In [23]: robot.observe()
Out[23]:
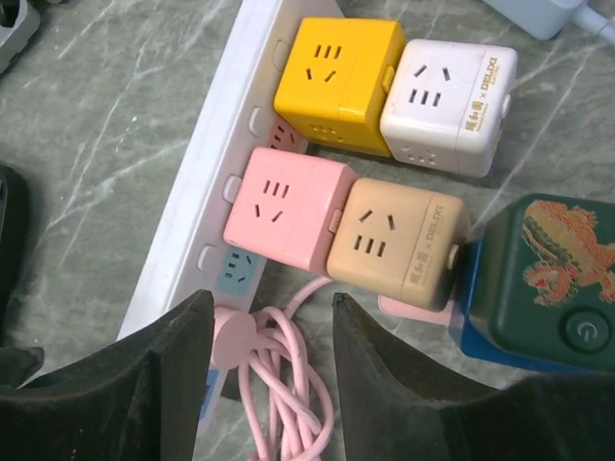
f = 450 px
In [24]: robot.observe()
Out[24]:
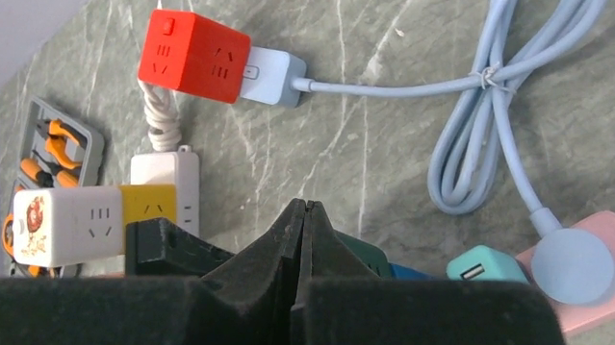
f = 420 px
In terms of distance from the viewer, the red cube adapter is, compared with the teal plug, farther.
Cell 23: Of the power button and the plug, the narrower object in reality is the power button.
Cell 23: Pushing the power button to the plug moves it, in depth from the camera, farther
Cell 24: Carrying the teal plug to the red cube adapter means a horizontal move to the left in the frame.
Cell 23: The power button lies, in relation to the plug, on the right side of it in the image.
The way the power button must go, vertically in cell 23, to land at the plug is up.
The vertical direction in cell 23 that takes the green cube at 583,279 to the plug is up.
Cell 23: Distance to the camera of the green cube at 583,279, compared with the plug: closer.
